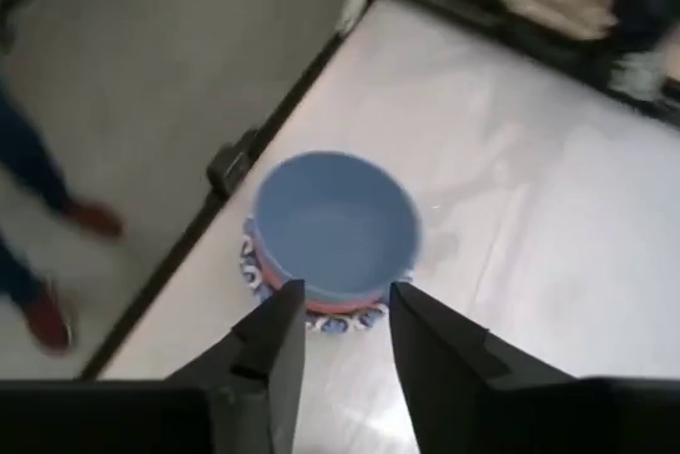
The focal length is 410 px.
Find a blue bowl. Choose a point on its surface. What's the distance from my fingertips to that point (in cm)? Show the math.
Where the fingertips would meet: at (347, 297), depth ≈ 10.9 cm
Blue bowl: at (338, 227), depth ≈ 39.3 cm
Ahead = object depth − fingertip depth = 39.3 − 10.9 = 28.4 cm
Right of the fingertips ≈ 1.9 cm
Down from the fingertips ≈ -1.9 cm
Distance = √(ahead² + right² + down²) = √(28.4² + 1.9² + (-1.9)²) = 28.5 cm
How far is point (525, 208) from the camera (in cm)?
53.3
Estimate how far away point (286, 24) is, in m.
1.670
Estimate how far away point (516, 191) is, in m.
0.542
